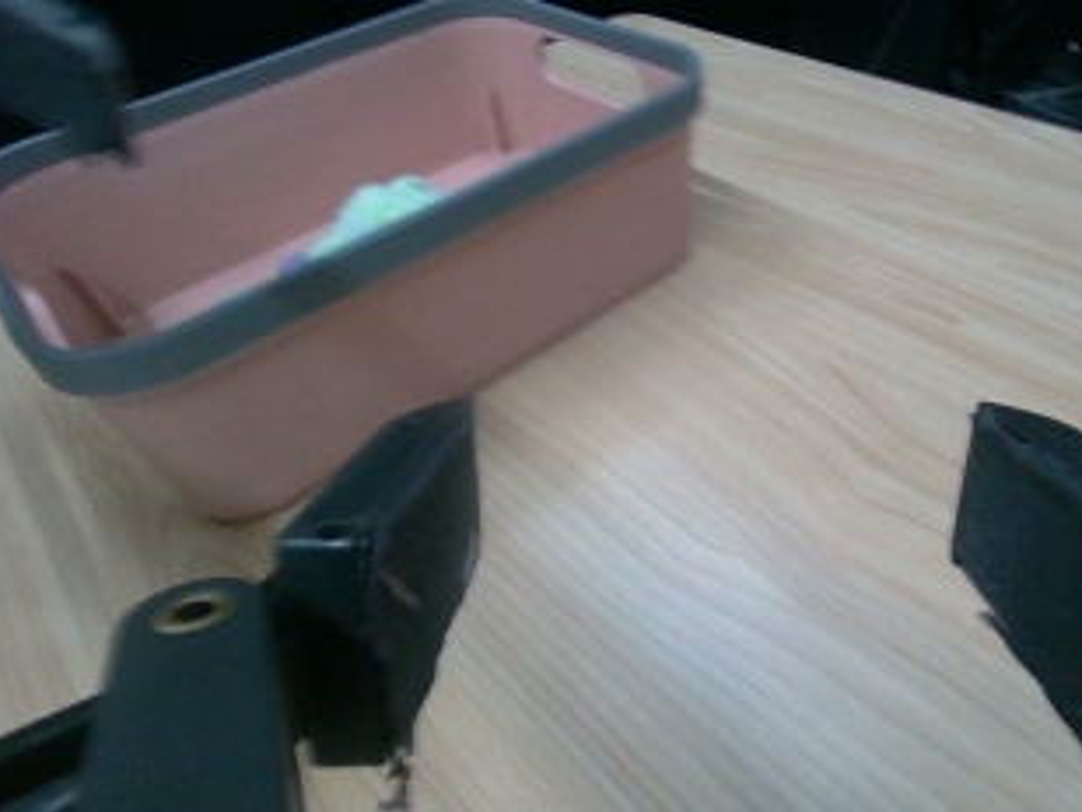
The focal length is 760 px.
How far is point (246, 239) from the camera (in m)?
0.392
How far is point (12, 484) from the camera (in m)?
0.304
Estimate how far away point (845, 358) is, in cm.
31.2
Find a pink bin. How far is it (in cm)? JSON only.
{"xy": [243, 362], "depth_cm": 23.4}
